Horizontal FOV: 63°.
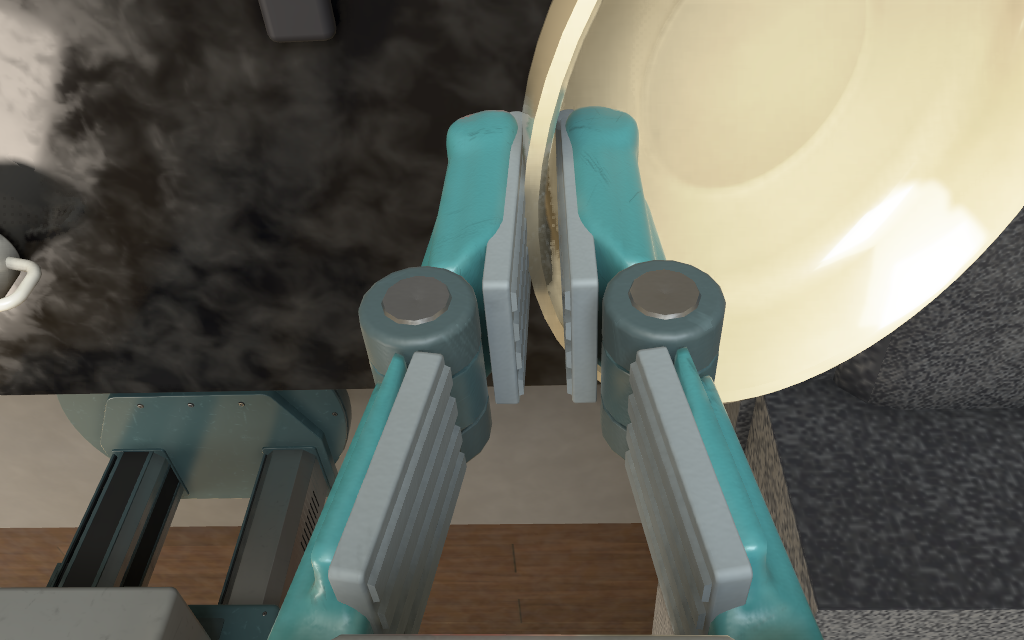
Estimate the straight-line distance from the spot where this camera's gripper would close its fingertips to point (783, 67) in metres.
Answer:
0.071

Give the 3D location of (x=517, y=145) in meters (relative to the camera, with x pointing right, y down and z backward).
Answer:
(0.001, -0.027, -0.130)

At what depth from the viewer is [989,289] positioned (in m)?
0.679

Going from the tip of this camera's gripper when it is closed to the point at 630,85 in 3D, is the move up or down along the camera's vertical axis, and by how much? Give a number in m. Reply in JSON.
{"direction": "up", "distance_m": 0.027}

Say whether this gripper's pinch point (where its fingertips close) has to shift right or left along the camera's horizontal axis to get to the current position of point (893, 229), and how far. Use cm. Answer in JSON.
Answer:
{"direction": "right", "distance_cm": 8.5}

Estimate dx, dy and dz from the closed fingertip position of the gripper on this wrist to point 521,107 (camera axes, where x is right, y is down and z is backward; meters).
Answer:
(0.002, -0.148, -0.509)

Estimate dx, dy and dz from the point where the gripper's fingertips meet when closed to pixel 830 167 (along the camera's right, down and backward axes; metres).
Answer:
(0.068, -0.018, -0.054)

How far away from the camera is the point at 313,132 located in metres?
0.665

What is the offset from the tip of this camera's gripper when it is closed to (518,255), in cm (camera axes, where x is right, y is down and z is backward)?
(-0.4, 0.8, 2.2)

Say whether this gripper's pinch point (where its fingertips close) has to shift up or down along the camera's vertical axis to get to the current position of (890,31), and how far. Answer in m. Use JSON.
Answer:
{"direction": "up", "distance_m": 0.044}

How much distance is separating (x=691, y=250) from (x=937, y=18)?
69 mm

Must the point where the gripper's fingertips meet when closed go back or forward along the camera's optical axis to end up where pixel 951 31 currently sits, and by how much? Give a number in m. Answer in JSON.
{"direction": "forward", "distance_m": 0.040}

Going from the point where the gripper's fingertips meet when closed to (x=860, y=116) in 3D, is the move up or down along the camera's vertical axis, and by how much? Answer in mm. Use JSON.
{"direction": "up", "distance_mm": 29}

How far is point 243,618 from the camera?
104.6 centimetres

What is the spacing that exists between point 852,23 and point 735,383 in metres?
0.079

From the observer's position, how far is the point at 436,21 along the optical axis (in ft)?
1.963

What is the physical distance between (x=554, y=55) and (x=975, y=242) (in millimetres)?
125

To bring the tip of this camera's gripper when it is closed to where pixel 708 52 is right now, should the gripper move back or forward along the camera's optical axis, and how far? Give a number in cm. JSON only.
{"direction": "forward", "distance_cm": 2.4}

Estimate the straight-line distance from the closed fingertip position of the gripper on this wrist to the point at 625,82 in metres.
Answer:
0.037

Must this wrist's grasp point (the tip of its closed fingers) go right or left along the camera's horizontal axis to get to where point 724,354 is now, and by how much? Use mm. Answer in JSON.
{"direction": "right", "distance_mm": 42}
